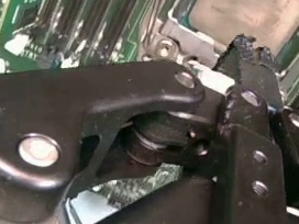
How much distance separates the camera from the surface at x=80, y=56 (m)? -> Around 0.201 m.
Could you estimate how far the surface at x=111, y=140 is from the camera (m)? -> I'd say 0.101 m.
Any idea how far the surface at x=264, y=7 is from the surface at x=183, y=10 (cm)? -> About 3.5 cm apart.
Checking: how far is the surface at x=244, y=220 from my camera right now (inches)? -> I'd estimate 2.8 in.
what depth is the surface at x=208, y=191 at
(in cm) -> Approximately 8.4 cm.
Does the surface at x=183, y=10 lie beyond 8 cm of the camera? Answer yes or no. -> yes
